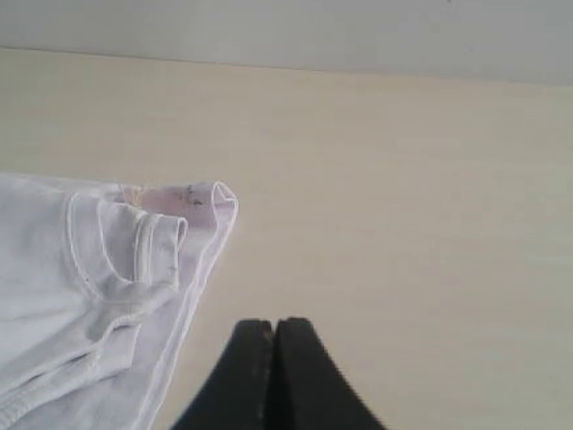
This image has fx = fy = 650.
> Is the point at (133,389) less than 30 inches out from the lens?
Yep
> How far apart are the point at (133,389) and the point at (527,424) in real space, point to point in inches? Roughly is fine.
8 inches
> Depth to the point at (532,383), please. (Unit: inches) Roughly is fine.
14 inches
> What depth would a depth sensor at the camera report for the point at (494,314) in inches? Roughly is fine.
15 inches
> From this vantage point, how far off is the point at (314,152) in inches? Roughly is fine.
21 inches
> 37 inches: is the point at (229,124) farther than that from the camera?
Nope
> What's the difference between how far the point at (463,264) is and how far the point at (527,424) is from the camera in inches? Roughly is fine.
4 inches
> Give me the direct distance from the point at (314,152) to the point at (463,264). (Unit: inches) Roughly is fine.
7 inches
